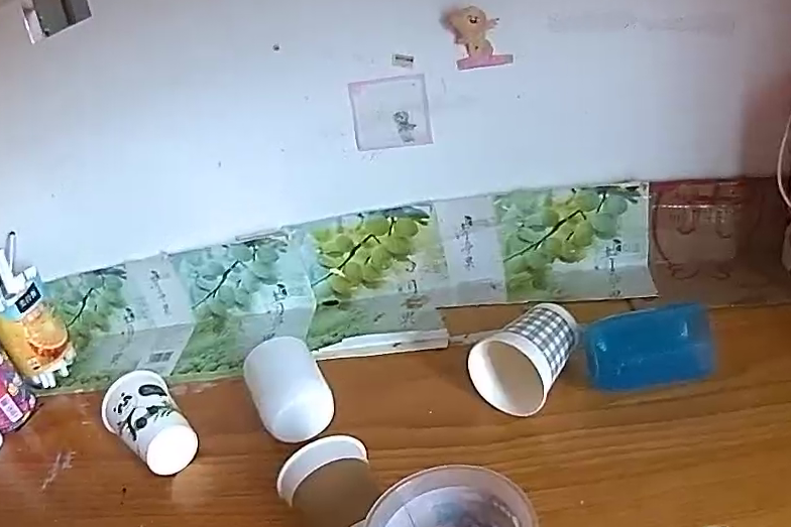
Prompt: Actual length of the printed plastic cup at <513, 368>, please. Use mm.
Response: 98 mm

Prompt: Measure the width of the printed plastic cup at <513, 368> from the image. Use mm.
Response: 64 mm

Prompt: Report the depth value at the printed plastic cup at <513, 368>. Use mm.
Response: 504 mm

